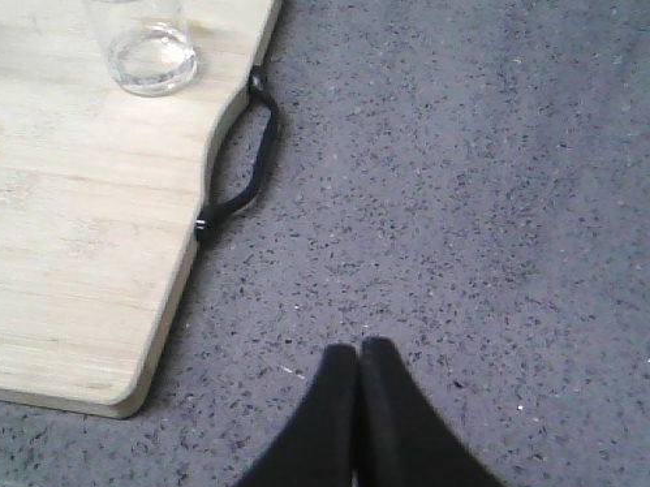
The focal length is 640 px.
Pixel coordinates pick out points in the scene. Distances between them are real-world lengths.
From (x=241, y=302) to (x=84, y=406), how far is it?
0.073 meters

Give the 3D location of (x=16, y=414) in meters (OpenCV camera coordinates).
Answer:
(-0.117, 0.065, 0.256)

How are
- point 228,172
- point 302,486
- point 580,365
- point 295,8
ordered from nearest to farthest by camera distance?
point 302,486, point 580,365, point 228,172, point 295,8

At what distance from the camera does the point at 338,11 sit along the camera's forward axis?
15.74 inches

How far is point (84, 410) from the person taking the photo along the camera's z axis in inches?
9.80

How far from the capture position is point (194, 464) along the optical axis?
0.245 m

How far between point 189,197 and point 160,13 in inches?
3.48

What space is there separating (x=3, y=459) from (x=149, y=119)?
0.535 feet

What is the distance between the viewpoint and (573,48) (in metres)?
0.379

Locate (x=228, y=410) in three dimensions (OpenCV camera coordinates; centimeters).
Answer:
(-3.7, 6.5, 25.6)

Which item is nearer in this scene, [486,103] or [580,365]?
[580,365]

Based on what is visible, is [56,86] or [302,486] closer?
[302,486]

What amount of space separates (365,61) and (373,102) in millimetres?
34

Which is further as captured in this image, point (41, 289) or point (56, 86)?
point (56, 86)

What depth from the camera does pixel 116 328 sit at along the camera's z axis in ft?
0.842

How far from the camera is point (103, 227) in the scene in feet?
0.937

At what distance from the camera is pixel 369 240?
301mm

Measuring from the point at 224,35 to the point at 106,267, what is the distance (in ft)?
0.517

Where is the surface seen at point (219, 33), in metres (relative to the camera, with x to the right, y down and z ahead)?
(-0.059, -0.119, 0.361)

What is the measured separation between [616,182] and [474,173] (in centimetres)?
7.3

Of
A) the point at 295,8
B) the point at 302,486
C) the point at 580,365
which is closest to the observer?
the point at 302,486

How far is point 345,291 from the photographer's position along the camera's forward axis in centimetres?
28.6

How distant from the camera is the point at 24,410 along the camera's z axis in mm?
257
